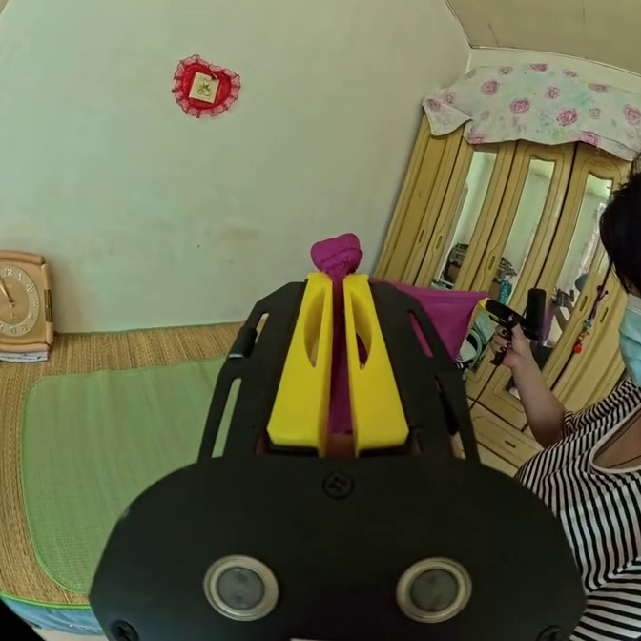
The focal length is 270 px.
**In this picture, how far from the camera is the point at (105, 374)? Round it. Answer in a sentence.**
The point at (105, 374) sits about 0.9 m away.

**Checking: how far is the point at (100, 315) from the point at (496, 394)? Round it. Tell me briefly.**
Around 2.5 m, point to point.

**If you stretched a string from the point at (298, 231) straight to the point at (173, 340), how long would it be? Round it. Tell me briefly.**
About 1.0 m.

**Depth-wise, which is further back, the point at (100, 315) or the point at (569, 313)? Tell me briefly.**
Farther: the point at (569, 313)

